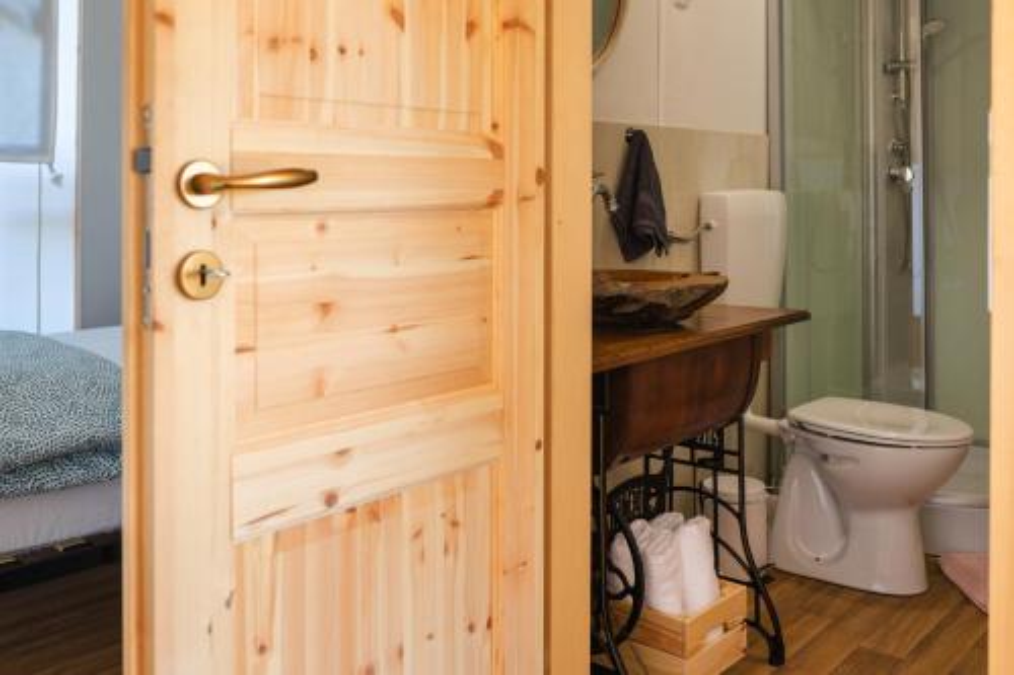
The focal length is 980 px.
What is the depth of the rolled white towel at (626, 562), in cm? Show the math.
Edge pixels: (635, 519), (616, 593)
Actual size: about 16.9 cm
Size in the image = sqrt((635 - 616)^2 + (593 - 519)^2) = 76 px
Depth = focal length * actual size / size in the image = 980 * 16.9 / 76 = 217.9 cm
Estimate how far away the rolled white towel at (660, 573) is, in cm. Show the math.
Edge pixels: (666, 519), (669, 615)
Actual size: about 21.2 cm
Size in the image = sqrt((669 - 666)^2 + (615 - 519)^2) = 96 px
Depth = focal length * actual size / size in the image = 980 * 21.2 / 96 = 216.4 cm
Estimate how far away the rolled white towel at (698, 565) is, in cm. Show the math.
Edge pixels: (693, 517), (702, 611)
Actual size: about 21.2 cm
Size in the image = sqrt((702 - 693)^2 + (611 - 517)^2) = 94 px
Depth = focal length * actual size / size in the image = 980 * 21.2 / 94 = 221.0 cm
